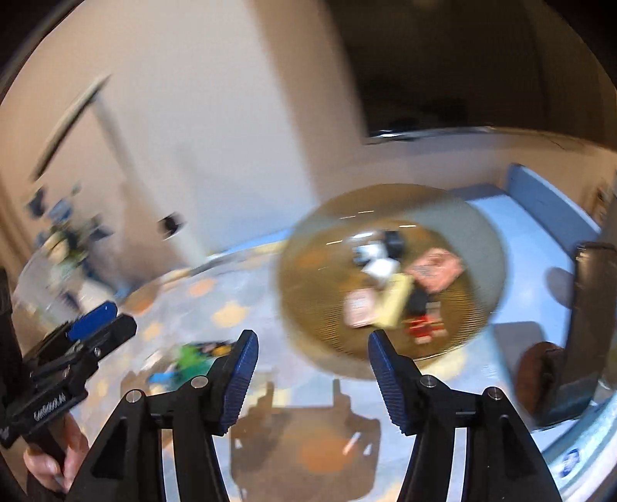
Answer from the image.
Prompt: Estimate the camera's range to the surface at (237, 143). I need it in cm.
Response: It's 34.0 cm away.

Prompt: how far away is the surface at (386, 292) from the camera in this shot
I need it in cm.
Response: Close to 27.4 cm.

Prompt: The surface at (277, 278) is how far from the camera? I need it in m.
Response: 0.264 m from the camera.

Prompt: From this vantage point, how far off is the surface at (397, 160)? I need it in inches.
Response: It's roughly 14.8 in from the lens.

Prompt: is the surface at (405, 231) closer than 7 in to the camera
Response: nope

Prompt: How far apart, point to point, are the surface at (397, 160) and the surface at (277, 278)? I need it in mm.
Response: Approximately 306 mm.

